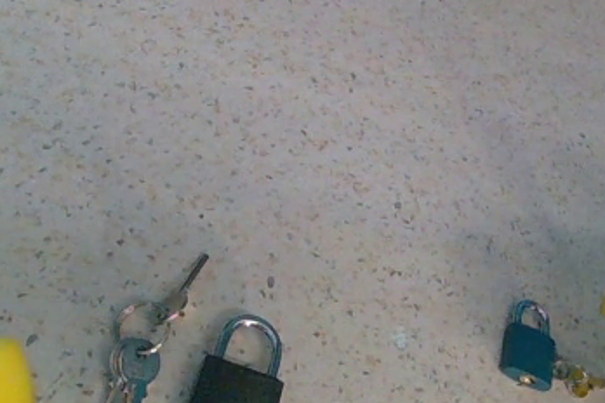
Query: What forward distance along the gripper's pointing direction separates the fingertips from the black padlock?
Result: 0.106 metres
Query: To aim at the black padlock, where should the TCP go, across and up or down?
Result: 0.048 metres left; 0.124 metres down
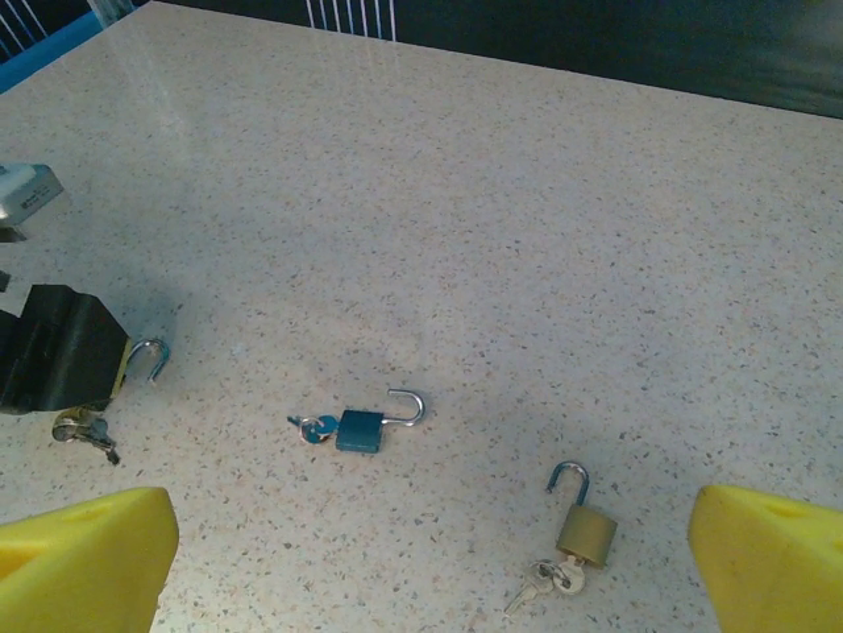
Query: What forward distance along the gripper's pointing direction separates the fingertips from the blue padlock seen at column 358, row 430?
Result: 0.175 metres
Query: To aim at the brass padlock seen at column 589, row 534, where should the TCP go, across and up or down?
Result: 0.083 metres right; 0.141 metres down
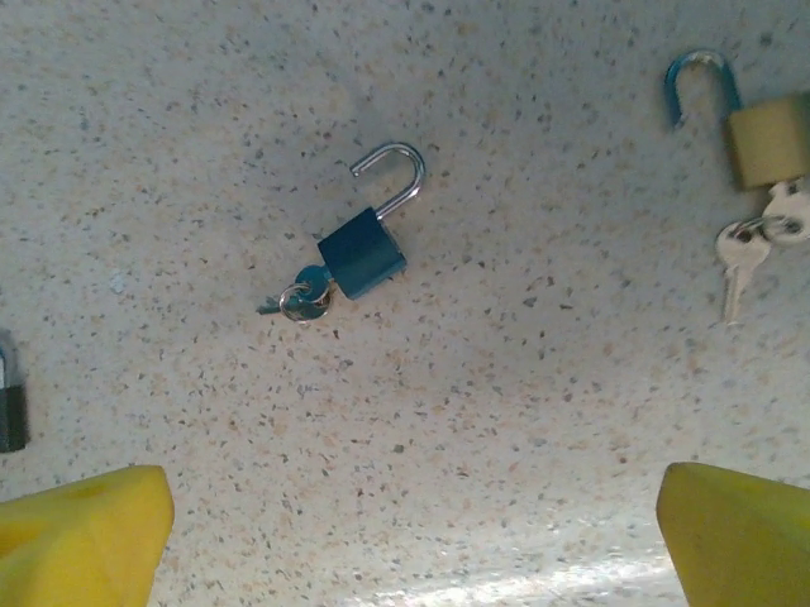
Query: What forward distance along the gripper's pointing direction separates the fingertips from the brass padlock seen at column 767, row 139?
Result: 0.088 metres
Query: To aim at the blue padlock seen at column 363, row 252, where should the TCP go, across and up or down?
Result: 0.017 metres left; 0.013 metres up
